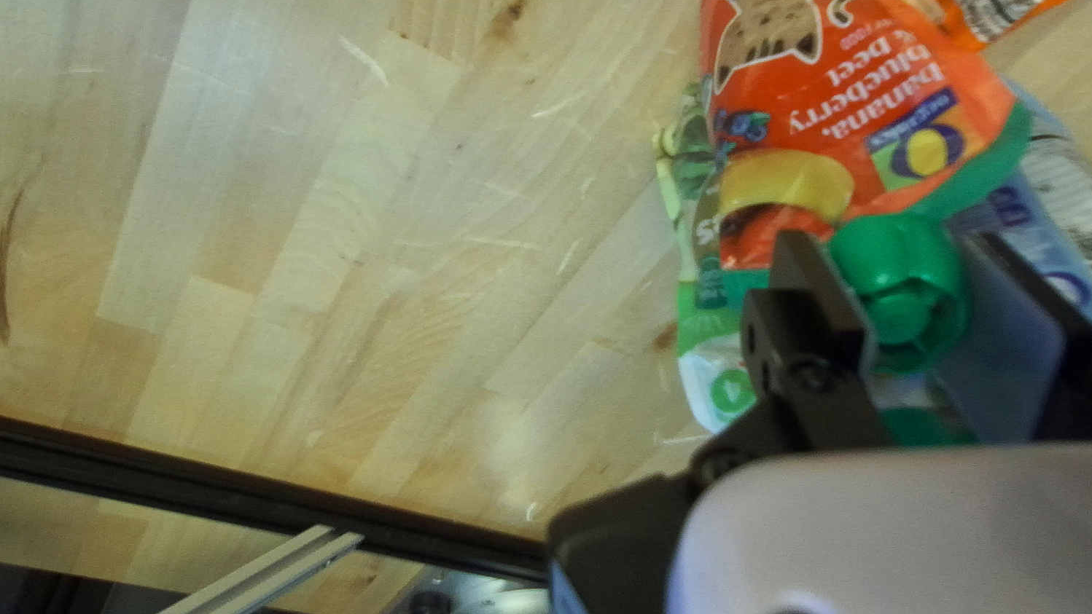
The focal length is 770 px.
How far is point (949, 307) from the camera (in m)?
0.15
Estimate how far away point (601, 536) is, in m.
0.10
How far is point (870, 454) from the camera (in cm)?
9.4
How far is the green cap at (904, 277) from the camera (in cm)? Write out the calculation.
Actual size ≈ 3.0 cm
Edge pixels: (880, 216), (935, 357)
Apparent size = √((935 - 880)² + (357 - 216)²) = 151 px
Depth = focal length × actual size / apparent size = 770 × 3.0 / 151 = 15.3 cm
